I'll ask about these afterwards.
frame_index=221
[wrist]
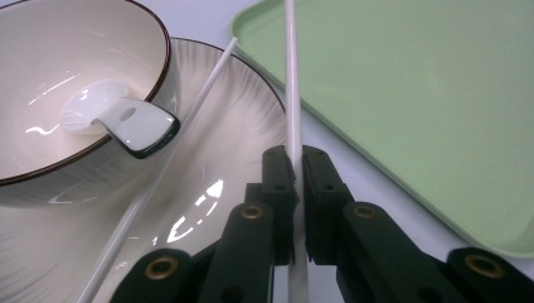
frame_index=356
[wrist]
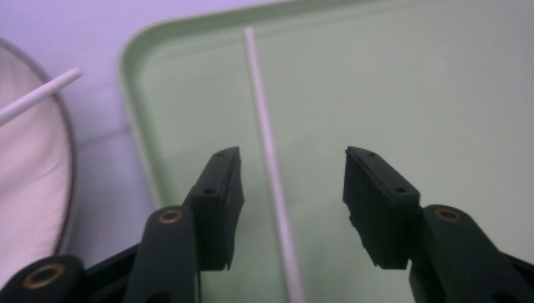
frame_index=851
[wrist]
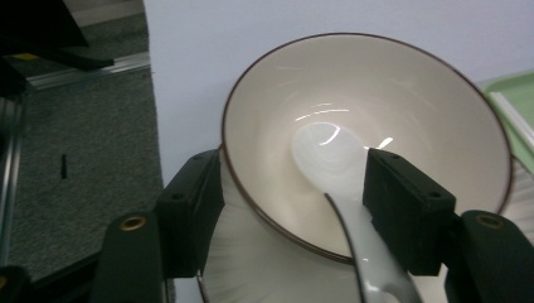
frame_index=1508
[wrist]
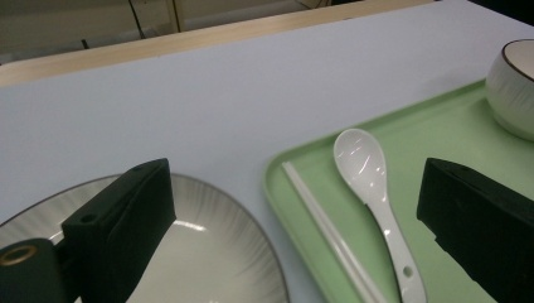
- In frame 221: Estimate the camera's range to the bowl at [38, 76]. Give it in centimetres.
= 15.8
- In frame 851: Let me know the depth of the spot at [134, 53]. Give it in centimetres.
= 124.0
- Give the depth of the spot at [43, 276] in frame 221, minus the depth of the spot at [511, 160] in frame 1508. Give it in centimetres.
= -12.0
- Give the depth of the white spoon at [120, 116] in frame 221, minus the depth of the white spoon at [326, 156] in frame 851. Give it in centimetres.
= -8.0
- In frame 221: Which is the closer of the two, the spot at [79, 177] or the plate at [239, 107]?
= spot at [79, 177]
